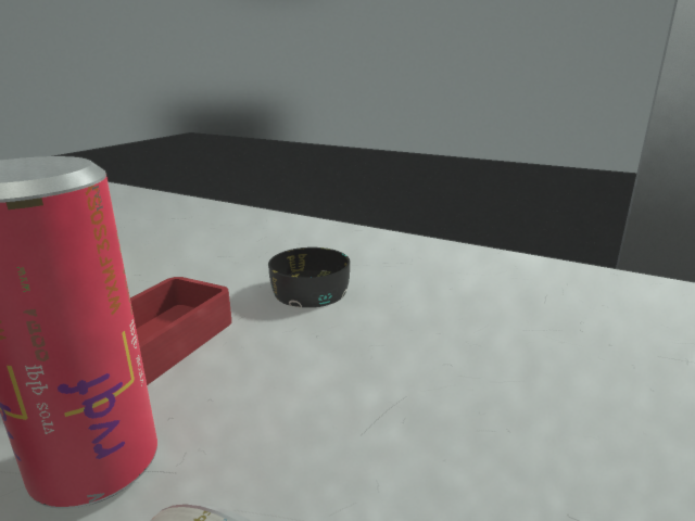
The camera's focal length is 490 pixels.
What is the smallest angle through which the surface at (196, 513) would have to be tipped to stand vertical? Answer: Approximately 76°.
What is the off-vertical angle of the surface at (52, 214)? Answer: Approximately 0°.
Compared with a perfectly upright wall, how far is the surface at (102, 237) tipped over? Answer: Approximately 0°.
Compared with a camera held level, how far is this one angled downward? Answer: Approximately 22°.
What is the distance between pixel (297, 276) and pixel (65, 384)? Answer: Approximately 23cm.
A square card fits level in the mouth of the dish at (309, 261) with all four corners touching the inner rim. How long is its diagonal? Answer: Approximately 6cm.
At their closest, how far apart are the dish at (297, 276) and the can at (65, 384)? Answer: Approximately 14cm.
